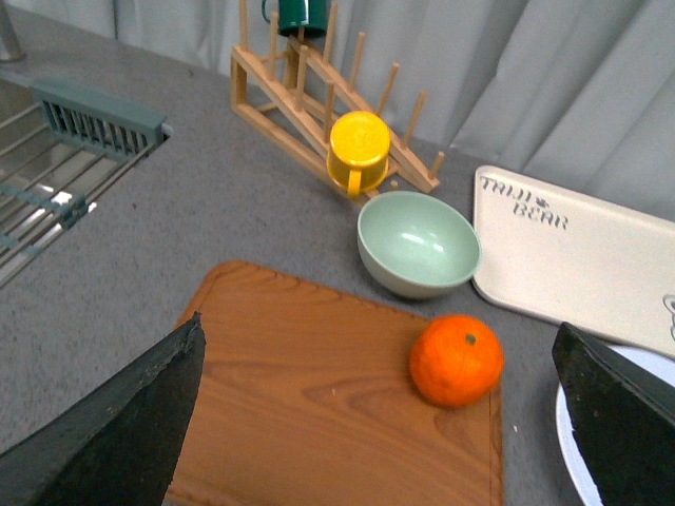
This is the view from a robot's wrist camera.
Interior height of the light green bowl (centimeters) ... 5.0
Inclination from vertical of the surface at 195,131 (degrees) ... 90
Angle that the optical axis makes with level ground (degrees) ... 45
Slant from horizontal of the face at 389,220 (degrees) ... 56
